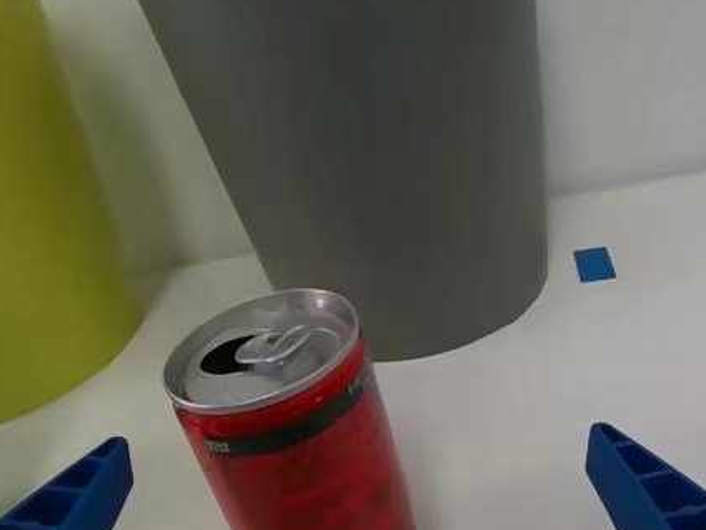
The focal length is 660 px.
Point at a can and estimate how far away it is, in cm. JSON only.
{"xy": [288, 419], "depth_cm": 14.7}
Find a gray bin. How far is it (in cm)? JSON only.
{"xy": [362, 49], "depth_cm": 25.3}
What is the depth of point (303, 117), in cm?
27.0
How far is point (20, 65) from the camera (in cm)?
34.3
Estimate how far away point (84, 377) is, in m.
0.39
